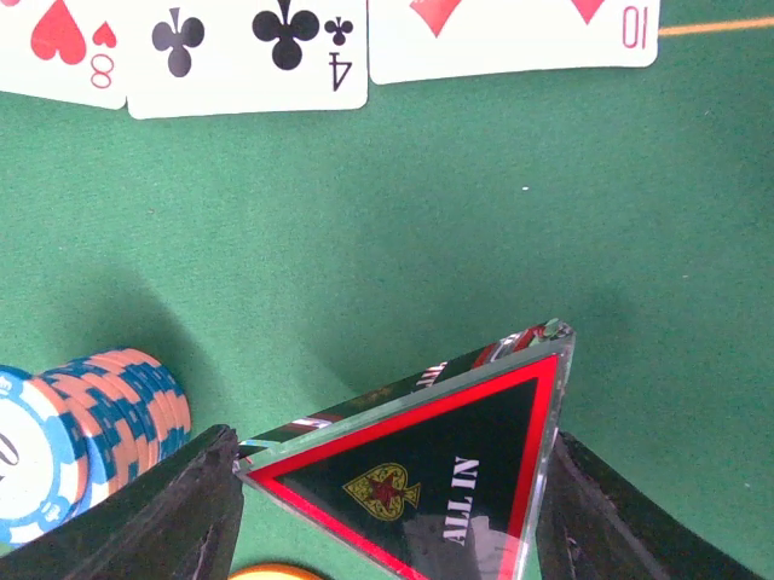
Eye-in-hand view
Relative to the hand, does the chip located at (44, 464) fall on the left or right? Measured against the claw, the chip located at (44, 464) lies left.
